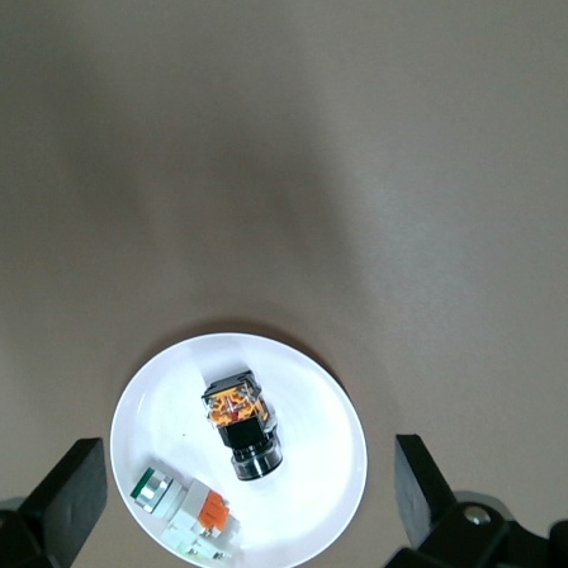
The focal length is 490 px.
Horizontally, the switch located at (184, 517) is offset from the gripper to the left.
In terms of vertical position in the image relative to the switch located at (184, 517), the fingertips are further up.
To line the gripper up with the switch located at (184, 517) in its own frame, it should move 6 centimeters to the left and 14 centimeters down.
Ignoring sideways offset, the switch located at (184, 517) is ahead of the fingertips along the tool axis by 16 centimeters.
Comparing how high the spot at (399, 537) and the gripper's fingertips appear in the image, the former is lower.
